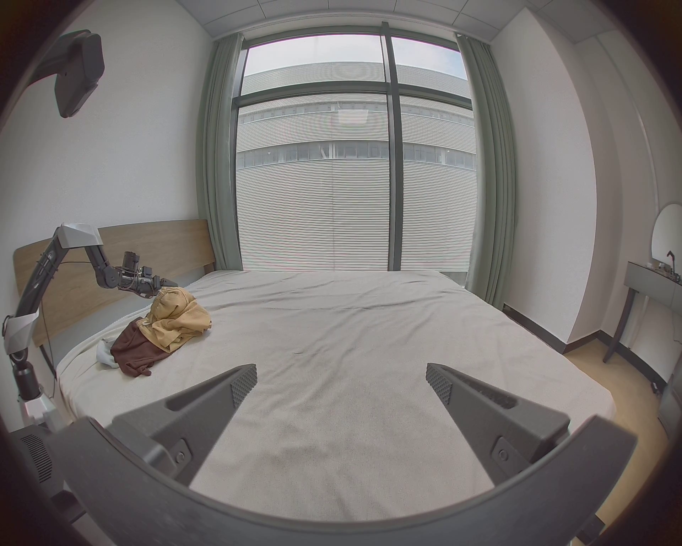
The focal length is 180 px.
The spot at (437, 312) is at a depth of 0.757 metres.
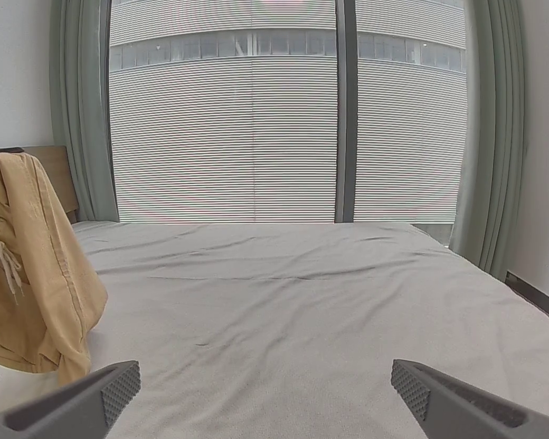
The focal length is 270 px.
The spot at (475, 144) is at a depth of 1.311 metres.
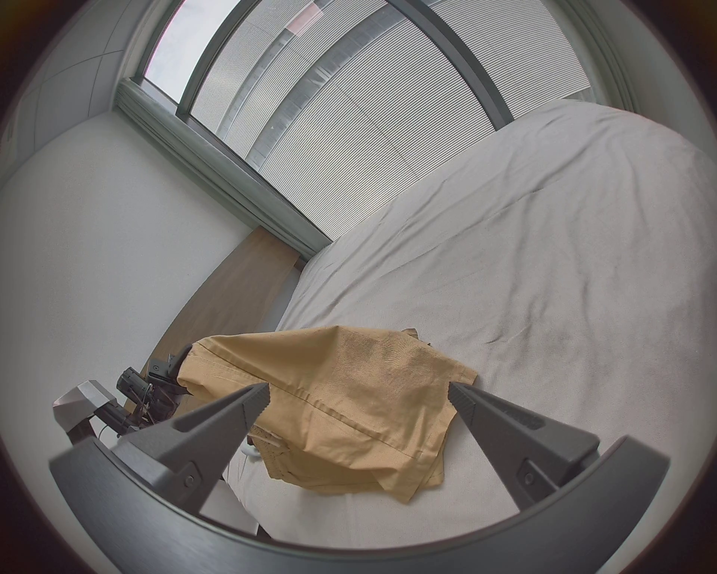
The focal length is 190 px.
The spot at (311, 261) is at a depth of 1.438 metres.
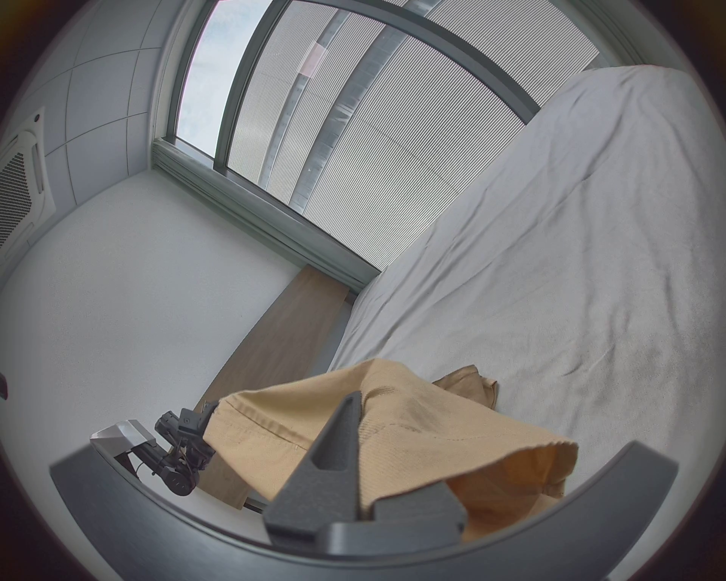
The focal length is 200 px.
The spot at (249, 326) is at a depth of 1.092 metres.
